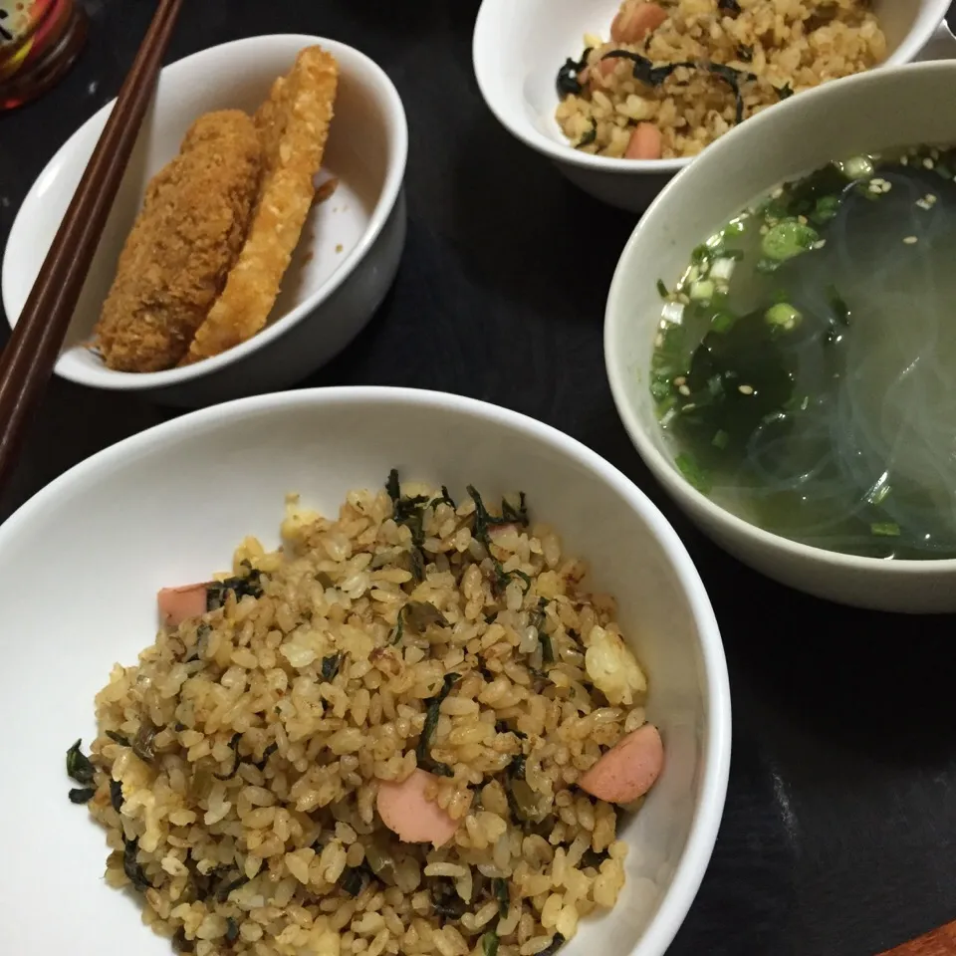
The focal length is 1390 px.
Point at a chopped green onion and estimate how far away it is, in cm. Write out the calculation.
Position in the image: (788, 240)
Opposite edges: (761, 249), (816, 230)
Span in pixels = √((816 - 761)² + (249 - 230)²) = 58 px
Real span ≈ 1.3 cm
Depth = focal length × real span / span in pixels = 1390 × 1.3 / 58 = 31.2 cm
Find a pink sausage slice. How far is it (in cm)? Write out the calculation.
Position in the image: (626, 768)
Opposite edges: (593, 796), (659, 739)
Span in pixels = √((659 - 593)² + (796 - 739)²) = 87 px
Real span ≈ 1.7 cm
Depth = focal length × real span / span in pixels = 1390 × 1.7 / 87 = 27.2 cm
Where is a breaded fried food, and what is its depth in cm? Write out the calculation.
Position in the image: (276, 202)
Opposite edges: (225, 349), (321, 50)
Span in pixels = √((321 - 225)² + (349 - 50)²) = 314 px
Real span ≈ 7.9 cm
Depth = focal length × real span / span in pixels = 1390 × 7.9 / 314 = 35.0 cm
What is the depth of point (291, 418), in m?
0.307
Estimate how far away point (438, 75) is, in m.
0.419
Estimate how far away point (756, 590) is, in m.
0.304
